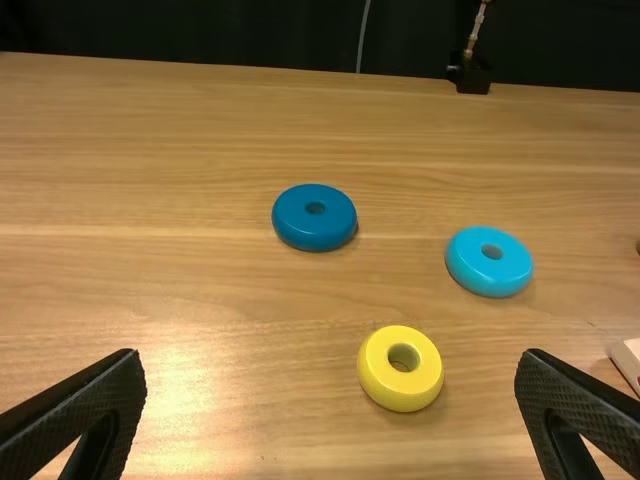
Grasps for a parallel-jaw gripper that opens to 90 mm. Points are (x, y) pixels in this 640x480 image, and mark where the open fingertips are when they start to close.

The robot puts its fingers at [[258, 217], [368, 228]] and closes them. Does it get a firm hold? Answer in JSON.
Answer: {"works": true}

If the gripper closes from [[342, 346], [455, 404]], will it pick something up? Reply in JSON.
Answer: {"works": true}

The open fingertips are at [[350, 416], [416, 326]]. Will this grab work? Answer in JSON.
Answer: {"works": true}

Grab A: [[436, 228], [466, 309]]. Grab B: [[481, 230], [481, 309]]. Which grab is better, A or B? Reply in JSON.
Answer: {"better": "B", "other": "slips"}

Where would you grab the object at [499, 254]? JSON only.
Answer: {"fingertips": [[434, 242], [539, 294]]}

